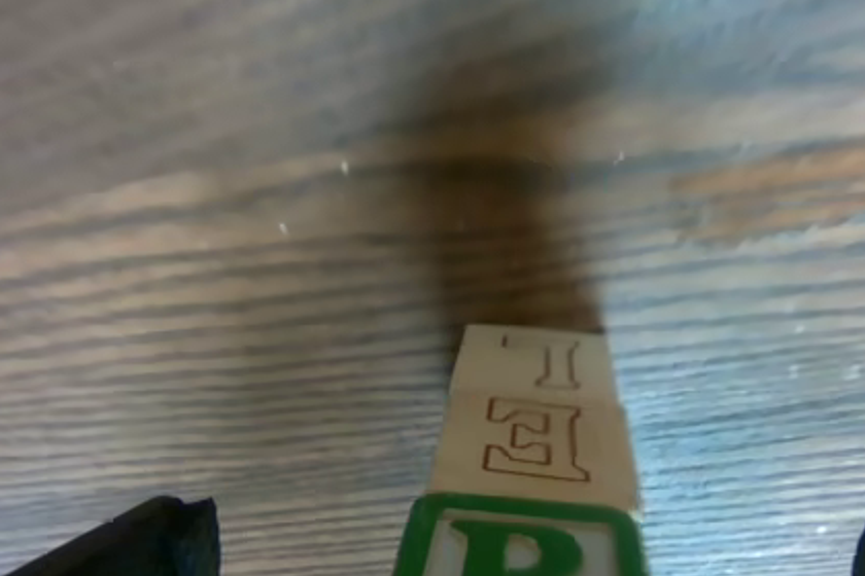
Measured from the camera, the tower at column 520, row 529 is 0.08 m away.
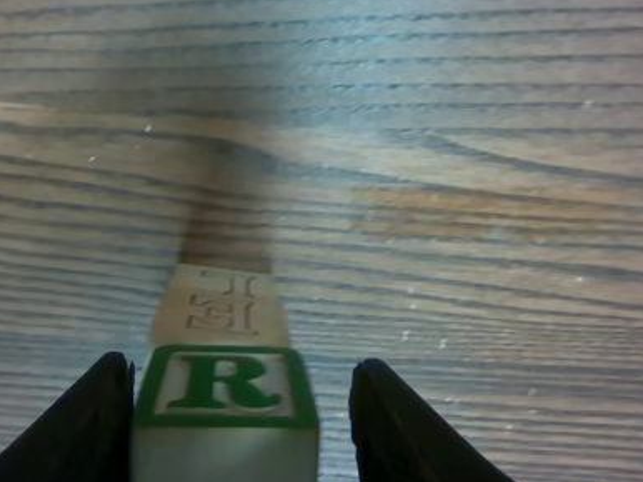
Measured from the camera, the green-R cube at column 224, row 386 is 0.09 m away.
